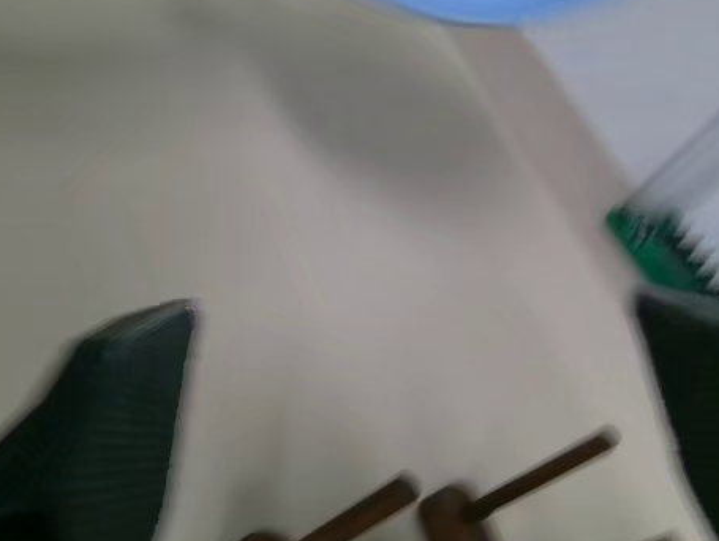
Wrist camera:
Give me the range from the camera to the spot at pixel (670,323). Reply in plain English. The distance from the camera to the spot at pixel (670,323) is 90 mm.
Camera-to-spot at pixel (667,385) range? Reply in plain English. The spot at pixel (667,385) lies at roughly 91 mm from the camera.
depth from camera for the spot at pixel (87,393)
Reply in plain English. Along the camera's viewing axis, the spot at pixel (87,393) is 67 mm out.
